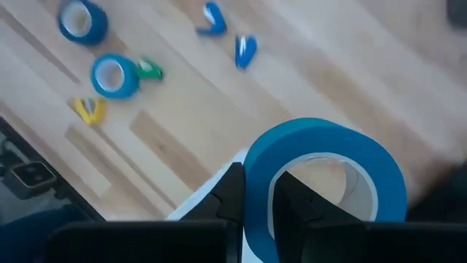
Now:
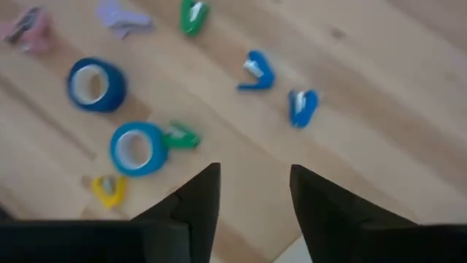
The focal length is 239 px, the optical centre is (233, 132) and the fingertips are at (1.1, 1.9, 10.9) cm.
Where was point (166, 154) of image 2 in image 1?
[137, 83]
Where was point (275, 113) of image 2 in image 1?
[225, 56]
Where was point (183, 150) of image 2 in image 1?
[150, 81]
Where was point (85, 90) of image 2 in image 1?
[73, 25]
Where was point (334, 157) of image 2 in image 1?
[267, 94]
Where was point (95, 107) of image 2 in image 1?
[80, 40]
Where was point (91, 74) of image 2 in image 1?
[79, 12]
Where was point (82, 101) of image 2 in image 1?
[70, 34]
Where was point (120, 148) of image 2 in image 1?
[99, 74]
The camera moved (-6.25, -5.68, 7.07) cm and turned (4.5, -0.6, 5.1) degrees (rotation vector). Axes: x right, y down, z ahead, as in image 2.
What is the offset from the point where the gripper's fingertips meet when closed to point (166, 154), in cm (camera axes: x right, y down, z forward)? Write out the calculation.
Same point in image 1: (137, 83)
Lens distortion: small
Corrected for the turn = (137, 83) rotated by (-4.5, 0.6, -5.1) degrees = (138, 111)
Disparity in y = 111 - 154 = -43 px
Pixels from centre = 111 - 132 = -21 px
Depth = (focal length × move down - pixels from centre × move ahead) / disparity = (239 × (-5.68) - (-21) × 7.07) / (-43) = (-1357.52 - (-148.47)) / (-43) = -1209.05 / (-43) = 28.1 cm
Right of the camera = (x - centre x) × depth / focal length = (166 - 233) × 28.1 / 239 = -7.9 cm
Down from the camera = (y - centre y) × depth / focal length = (154 - 132) × 28.1 / 239 = 2.6 cm
Offset = (right, down, depth) - fingertips = (-7.9, 2.6, 28.1) - (1.1, 1.9, 10.9) = (-9.0, 0.7, 17.2) cm
Between the fingers? no
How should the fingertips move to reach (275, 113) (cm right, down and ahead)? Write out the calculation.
Same point in image 1: (225, 56)
Lens distortion: small
Corrected for the turn = (225, 56) rotated by (-4.5, 0.6, -5.1) degrees = (222, 77)
Disparity in x = 222 - 275 = -53 px
Pixels from centre = 222 - 233 = -11 px
Depth = (focal length × move right - pixels from centre × move ahead) / disparity = (239 × (-6.25) - (-11) × 7.07) / (-53) = (-1493.75 - (-77.77)) / (-53) = -1415.98 / (-53) = 26.7 cm
Right of the camera = (x - centre x) × depth / focal length = (275 - 233) × 26.7 / 239 = 4.7 cm
Down from the camera = (y - centre y) × depth / focal length = (113 - 132) × 26.7 / 239 = -2.1 cm
Offset = (right, down, depth) - fingertips = (4.7, -2.1, 26.7) - (1.1, 1.9, 10.9) = (3.6, -4.0, 15.8) cm
Between the fingers? no
